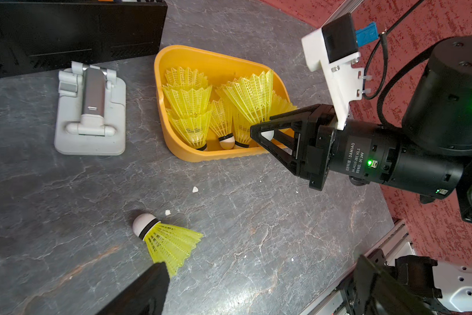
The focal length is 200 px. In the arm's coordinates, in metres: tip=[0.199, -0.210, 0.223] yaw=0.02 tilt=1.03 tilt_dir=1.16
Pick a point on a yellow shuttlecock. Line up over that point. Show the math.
Yellow shuttlecock: pixel (170, 241)
Where the gripper would land: (174, 261)
Error right in the picture: about -0.009 m
Error up in the picture: about 0.019 m
Picture right, in the arm's axes = (cos(yaw), sin(yaw)) = (cos(0.02), sin(0.02)) = (1.000, 0.020)
Picture up, in the arm's axes = (-sin(yaw), cos(yaw)) = (-0.020, 1.000)
Move = error right * picture right + error up * picture up = -0.009 * (1.000, 0.020) + 0.019 * (-0.020, 1.000) = (-0.009, 0.019) m
Goal = tip + move = (0.199, -0.210) + (-0.009, 0.019) = (0.190, -0.191) m
Length of the move = sqrt((-0.009)^2 + 0.019^2) = 0.021 m
Lined up already (within 0.02 m)? 0.021 >= 0.02, so no
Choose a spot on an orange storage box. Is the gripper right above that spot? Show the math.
Orange storage box: pixel (221, 68)
Where the gripper would land: (174, 261)
Error right in the picture: about 0.027 m
Error up in the picture: about 0.289 m
Picture right, in the arm's axes = (cos(yaw), sin(yaw)) = (cos(0.02), sin(0.02)) = (1.000, 0.020)
Picture up, in the arm's axes = (-sin(yaw), cos(yaw)) = (-0.020, 1.000)
Move = error right * picture right + error up * picture up = 0.027 * (1.000, 0.020) + 0.289 * (-0.020, 1.000) = (0.021, 0.290) m
Goal = tip + move = (0.199, -0.210) + (0.021, 0.290) = (0.220, 0.080) m
Length of the move = sqrt(0.021^2 + 0.290^2) = 0.291 m
Lined up (within 0.02 m)? 0.291 >= 0.02, so no
